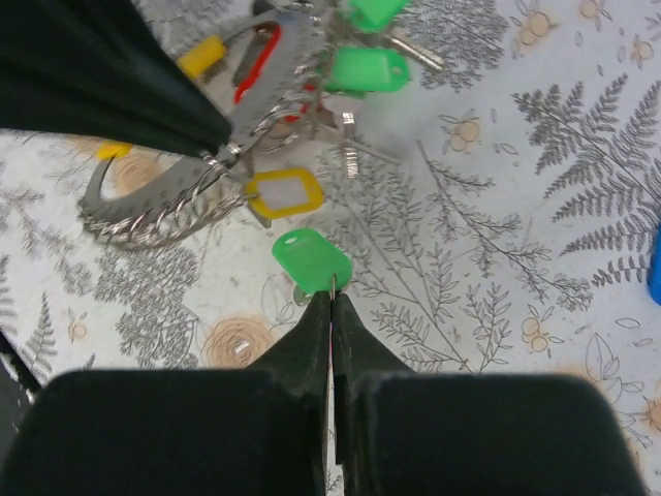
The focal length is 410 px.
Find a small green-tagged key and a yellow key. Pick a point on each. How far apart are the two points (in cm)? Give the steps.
Small green-tagged key: at (308, 257), depth ≈ 16.1 cm
Yellow key: at (290, 191), depth ≈ 17.5 cm
Difference across the image ≈ 3.0 cm
Depth difference = 17.5 − 16.1 = 1.4 cm
Straight-line distance = √(difference across the image² + depth difference²) = √(3.0² + 1.4²) = 3.3 cm
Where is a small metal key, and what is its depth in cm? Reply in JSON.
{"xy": [345, 105], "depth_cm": 18.4}
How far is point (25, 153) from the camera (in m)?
0.211
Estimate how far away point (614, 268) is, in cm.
20.3
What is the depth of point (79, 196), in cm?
21.3
